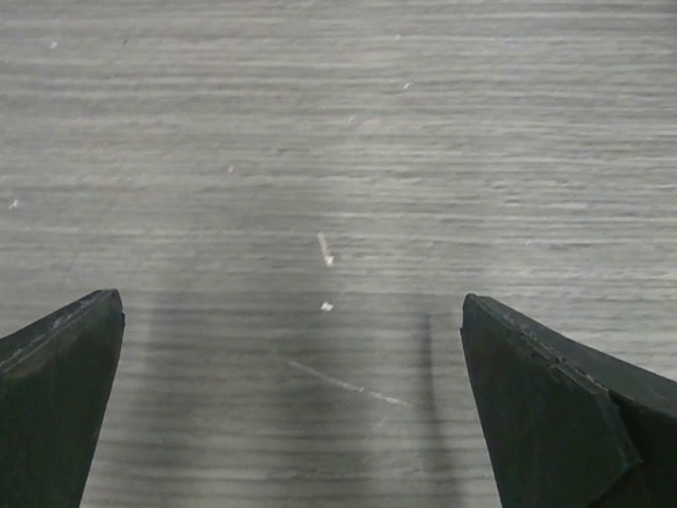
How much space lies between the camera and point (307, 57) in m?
0.199

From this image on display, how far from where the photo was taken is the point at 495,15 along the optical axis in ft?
0.674

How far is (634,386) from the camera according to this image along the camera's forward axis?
9.0 cm

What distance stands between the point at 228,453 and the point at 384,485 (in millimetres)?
44

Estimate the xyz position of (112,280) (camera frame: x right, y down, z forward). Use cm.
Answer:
(-7.0, 0.8, 17.5)

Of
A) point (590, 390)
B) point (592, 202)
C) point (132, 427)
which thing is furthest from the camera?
point (592, 202)

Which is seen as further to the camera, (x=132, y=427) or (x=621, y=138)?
(x=621, y=138)

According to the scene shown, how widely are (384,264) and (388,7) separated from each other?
94mm

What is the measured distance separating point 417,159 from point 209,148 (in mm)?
68

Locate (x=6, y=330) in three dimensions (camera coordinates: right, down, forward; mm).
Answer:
(-101, 23, 170)

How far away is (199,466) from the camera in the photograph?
0.162 meters

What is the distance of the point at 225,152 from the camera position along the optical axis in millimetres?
188

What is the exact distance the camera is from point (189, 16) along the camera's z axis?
0.202 metres

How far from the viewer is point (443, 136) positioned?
0.192m

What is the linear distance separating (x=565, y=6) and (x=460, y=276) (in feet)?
0.354

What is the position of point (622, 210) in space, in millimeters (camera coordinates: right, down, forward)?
(88, -14, 186)

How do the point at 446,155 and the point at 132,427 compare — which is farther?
the point at 446,155

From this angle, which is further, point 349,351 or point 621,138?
point 621,138

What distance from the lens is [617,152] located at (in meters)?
0.192

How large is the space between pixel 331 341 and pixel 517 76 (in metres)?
0.109

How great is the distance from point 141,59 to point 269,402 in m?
0.124

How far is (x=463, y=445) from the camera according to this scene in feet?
0.544

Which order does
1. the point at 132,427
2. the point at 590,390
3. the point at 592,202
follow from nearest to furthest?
the point at 590,390 → the point at 132,427 → the point at 592,202
